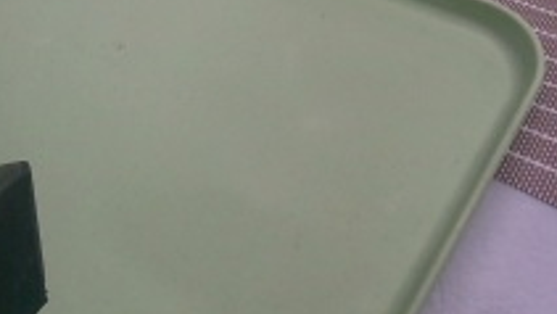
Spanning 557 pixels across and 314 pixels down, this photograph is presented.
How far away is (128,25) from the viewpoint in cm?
26.5

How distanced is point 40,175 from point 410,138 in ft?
0.47

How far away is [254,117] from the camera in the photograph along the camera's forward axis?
0.23 meters

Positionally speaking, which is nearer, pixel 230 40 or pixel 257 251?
pixel 257 251

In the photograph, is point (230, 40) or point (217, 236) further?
point (230, 40)

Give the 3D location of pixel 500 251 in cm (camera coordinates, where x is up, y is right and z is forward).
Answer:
(-3.2, 7.4, 19.4)

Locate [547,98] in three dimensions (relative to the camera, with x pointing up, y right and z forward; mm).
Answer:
(23, 104, 223)

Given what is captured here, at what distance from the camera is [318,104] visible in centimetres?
23.0

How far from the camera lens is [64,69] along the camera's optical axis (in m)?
0.25

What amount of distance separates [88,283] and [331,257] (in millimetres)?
85

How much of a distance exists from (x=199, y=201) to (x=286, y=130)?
0.04m

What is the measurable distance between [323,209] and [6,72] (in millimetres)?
159

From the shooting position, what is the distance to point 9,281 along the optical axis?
7.9cm

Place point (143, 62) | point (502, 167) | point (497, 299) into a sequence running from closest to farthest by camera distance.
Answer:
point (497, 299) → point (502, 167) → point (143, 62)

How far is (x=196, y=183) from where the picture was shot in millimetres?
216

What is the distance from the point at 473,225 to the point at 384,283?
1.52 inches

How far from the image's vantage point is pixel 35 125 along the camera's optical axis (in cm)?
23.9

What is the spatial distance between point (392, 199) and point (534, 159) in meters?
0.06

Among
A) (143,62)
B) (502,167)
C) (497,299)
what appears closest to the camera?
(497,299)

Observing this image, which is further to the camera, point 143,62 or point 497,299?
point 143,62

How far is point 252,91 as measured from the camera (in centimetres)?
23.7

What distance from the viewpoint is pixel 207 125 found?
0.23 metres

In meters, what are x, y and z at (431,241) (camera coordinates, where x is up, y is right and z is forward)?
(-0.028, 0.051, 0.194)
